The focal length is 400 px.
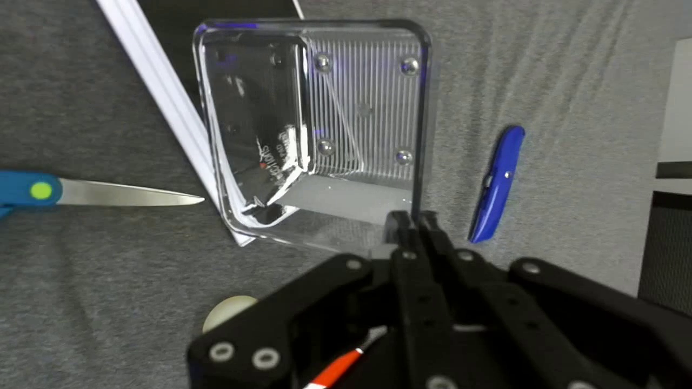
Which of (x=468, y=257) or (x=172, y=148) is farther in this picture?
(x=172, y=148)

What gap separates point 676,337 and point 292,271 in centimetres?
27.9

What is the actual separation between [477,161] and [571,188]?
194mm

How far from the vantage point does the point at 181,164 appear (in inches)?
11.33

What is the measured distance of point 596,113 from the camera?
0.55m

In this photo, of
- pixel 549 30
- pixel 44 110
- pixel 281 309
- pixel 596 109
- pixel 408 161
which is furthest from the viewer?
pixel 596 109

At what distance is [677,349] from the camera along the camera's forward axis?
3.49 inches

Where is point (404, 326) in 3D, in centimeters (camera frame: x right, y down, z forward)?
(1.3, 2.9, 8.7)

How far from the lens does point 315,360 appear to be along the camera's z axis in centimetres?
10.4

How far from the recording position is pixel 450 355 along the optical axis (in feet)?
0.25

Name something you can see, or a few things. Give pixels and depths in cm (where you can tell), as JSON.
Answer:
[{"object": "blue cutter", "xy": [500, 186], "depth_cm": 44.5}, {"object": "clear container", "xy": [357, 108]}, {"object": "scissors", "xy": [102, 193], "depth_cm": 26.7}]

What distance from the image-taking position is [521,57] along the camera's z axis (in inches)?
18.11

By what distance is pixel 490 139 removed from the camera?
0.45m

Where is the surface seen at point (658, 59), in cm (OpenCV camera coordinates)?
(49.2, -21.6, 62.5)

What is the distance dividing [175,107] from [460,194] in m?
0.30

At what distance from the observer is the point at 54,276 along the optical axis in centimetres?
26.1

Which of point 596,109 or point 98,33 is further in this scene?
point 596,109

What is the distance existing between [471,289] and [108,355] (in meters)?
0.28
